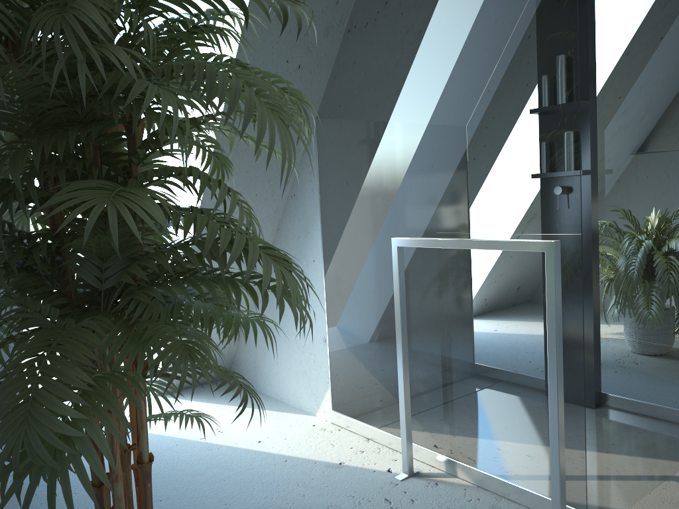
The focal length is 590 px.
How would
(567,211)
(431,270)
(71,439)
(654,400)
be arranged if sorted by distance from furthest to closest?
(654,400)
(431,270)
(567,211)
(71,439)

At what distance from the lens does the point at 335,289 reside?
2.55 metres

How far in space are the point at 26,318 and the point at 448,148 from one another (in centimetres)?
138

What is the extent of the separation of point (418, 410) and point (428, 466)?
204mm

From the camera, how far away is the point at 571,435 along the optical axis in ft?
5.63

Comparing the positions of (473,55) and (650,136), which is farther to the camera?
(650,136)

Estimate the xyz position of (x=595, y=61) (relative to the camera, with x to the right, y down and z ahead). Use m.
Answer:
(1.11, -0.84, 2.56)

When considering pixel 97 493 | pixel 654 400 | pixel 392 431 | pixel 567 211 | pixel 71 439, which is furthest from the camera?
pixel 654 400

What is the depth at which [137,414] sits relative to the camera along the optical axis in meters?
1.22

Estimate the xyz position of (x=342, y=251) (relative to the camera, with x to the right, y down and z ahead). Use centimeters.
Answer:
(1, -1, 248)

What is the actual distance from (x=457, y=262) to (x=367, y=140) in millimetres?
634

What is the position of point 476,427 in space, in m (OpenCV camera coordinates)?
(0.47, 0.59, 2.00)

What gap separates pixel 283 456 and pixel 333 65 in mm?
1593

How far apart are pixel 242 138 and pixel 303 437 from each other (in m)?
1.56

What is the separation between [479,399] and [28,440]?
153cm

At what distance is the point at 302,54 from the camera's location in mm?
2304

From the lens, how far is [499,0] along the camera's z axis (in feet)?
5.78

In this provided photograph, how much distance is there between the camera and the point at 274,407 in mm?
2910

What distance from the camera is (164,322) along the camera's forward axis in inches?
40.1

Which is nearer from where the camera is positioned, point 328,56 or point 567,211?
point 567,211

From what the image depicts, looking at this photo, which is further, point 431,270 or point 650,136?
point 650,136

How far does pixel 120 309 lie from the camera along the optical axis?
1.06m

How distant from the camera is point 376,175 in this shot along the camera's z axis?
89.3 inches
